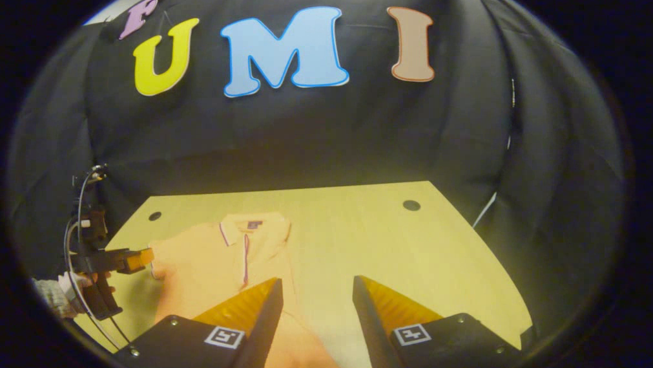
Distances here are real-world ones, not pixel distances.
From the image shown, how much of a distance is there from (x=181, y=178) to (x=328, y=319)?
67.2 centimetres

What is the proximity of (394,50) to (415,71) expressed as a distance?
8.9 cm

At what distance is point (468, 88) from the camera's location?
1.489 feet

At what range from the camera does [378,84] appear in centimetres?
48.7

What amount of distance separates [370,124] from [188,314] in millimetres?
665

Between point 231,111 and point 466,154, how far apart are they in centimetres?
71.7

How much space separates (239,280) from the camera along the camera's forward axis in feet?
1.081

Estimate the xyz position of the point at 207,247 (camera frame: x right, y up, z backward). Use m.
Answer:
(-0.279, -0.168, -0.409)

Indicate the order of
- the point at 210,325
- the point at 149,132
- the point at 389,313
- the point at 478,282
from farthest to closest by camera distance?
the point at 149,132 → the point at 478,282 → the point at 389,313 → the point at 210,325

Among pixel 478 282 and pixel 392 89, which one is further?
pixel 392 89

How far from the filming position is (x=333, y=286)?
12.89 inches

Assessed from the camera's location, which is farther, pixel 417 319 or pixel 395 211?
pixel 395 211

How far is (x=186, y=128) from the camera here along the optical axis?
0.500 meters

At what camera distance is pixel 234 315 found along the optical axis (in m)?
0.081

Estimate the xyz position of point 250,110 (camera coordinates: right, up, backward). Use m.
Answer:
(-0.200, 0.225, -0.499)

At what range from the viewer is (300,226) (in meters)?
0.498

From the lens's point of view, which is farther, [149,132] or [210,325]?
[149,132]

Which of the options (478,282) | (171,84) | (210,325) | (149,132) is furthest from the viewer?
(149,132)

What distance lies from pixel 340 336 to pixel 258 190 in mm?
554

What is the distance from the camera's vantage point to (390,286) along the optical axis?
315mm

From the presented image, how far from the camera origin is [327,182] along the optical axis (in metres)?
0.667

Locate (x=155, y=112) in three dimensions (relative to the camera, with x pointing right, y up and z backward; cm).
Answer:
(-53.3, 26.5, -45.0)

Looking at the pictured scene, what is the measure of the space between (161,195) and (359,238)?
2.467 ft
